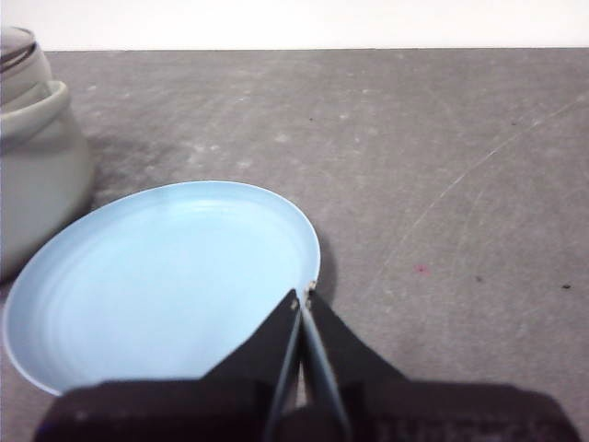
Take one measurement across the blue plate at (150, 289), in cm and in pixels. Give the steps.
Real span ≈ 20.0 cm
Edge pixels: (8, 302), (318, 264)
Apparent span = √((318 - 8)² + (302 - 264)²) = 312 px
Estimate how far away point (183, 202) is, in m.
0.355
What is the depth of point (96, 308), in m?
0.282
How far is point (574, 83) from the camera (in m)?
0.529
